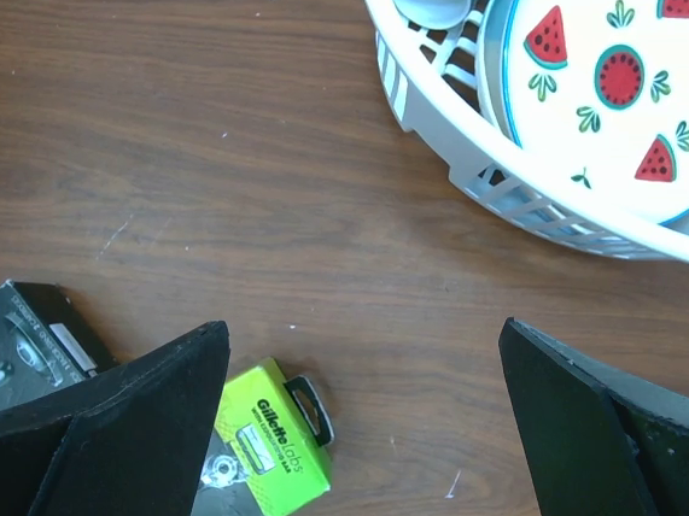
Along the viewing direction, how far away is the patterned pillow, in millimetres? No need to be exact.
I don't see a patterned pillow.

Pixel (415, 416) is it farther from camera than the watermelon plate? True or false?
true

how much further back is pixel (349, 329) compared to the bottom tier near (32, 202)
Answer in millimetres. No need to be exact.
I don't see any bottom tier in this image.

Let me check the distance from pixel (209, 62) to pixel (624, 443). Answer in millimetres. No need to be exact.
414mm

